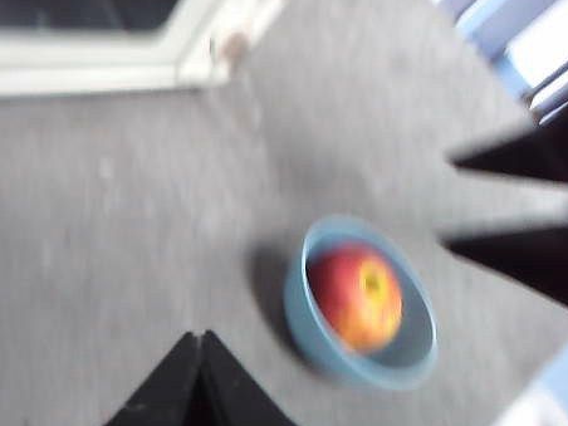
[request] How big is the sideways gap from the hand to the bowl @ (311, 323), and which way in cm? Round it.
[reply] Right: 7 cm
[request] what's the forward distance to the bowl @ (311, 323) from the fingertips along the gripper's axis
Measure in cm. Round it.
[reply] About 23 cm
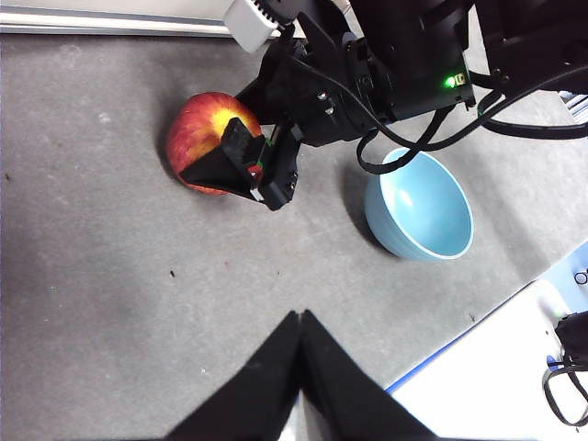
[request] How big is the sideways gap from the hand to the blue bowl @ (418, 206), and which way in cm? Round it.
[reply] Right: 13 cm
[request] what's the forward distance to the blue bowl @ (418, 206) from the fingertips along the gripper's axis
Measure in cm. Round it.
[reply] About 35 cm
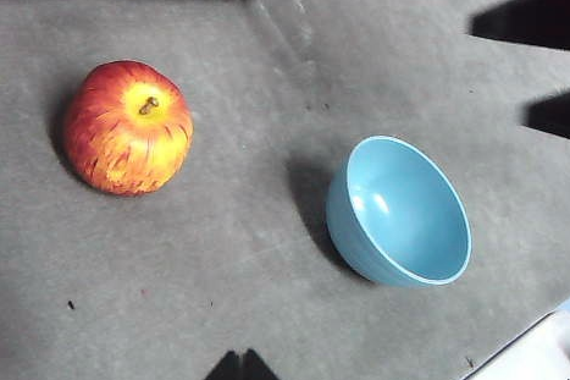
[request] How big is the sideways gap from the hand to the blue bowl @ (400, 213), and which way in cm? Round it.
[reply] Right: 13 cm
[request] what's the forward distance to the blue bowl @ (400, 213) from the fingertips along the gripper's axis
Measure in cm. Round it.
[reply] About 34 cm
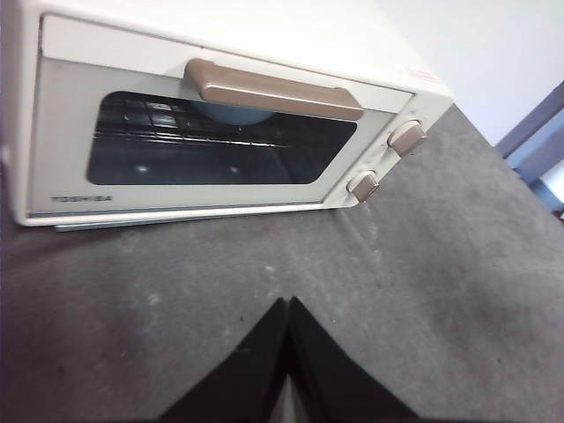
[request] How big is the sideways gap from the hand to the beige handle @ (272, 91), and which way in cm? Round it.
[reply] Left: 1 cm
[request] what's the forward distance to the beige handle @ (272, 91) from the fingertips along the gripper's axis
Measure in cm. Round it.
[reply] About 16 cm
